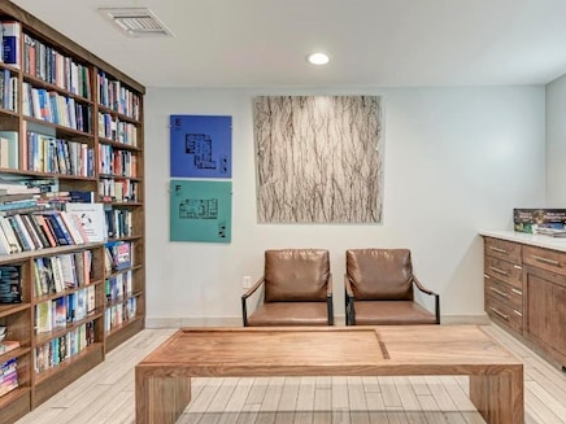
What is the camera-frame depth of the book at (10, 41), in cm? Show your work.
Edge pixels: (11, 21), (13, 66)
Real size across the line of sight ≈ 26.6 cm
Apparent size = √((13 - 11)² + (66 - 21)²) = 45 px
Focal length ≈ 410 px
Depth = focal length · real size / apparent size = 410 · 26.6 / 45 = 242.4 cm
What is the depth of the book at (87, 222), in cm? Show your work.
Edge pixels: (65, 211), (104, 211)
Real size across the line of sight ≈ 29.0 cm
Apparent size = 104 - 65 = 39 px
Depth = focal length · real size / apparent size = 410 · 29.0 / 39 = 304.9 cm
